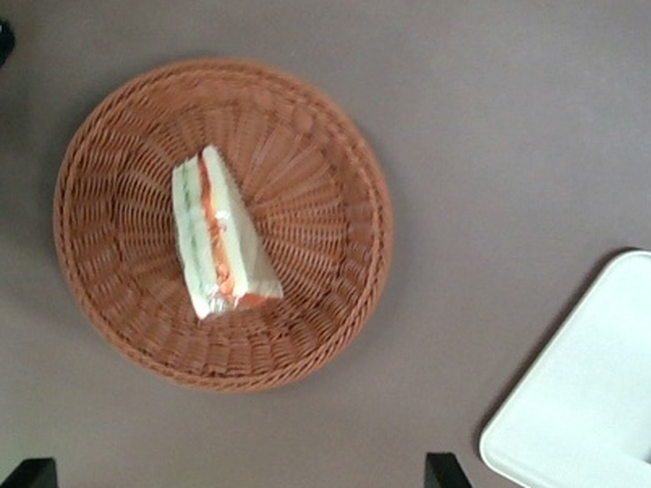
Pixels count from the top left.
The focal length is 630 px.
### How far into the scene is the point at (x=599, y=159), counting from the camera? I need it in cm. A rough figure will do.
56 cm

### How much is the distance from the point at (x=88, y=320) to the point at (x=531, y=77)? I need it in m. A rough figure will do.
0.45 m

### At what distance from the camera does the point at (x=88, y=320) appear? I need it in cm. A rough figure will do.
57 cm

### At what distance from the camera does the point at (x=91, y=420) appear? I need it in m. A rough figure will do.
0.65 m

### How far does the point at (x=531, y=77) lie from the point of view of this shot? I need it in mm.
547 mm

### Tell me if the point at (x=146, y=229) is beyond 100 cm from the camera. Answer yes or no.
no

